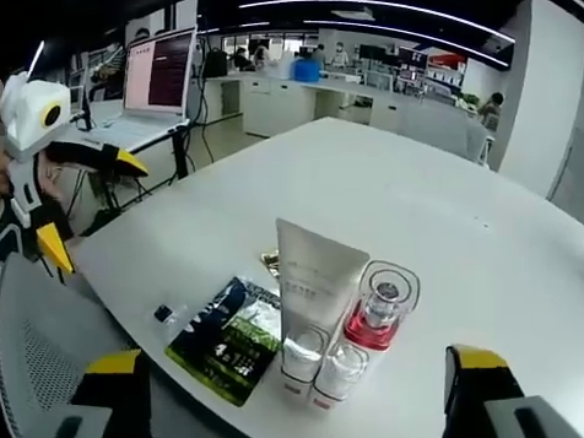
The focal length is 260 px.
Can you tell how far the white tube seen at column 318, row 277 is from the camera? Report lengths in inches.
roughly 6.1 in
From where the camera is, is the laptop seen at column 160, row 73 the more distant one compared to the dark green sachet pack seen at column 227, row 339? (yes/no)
yes
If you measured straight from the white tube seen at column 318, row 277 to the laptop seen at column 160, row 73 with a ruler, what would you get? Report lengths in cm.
roughly 66.5 cm
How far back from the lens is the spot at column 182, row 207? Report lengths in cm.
roughly 49.0 cm
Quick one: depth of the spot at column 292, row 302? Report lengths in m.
roughly 0.175 m
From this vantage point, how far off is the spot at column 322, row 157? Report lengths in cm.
roughly 72.8 cm
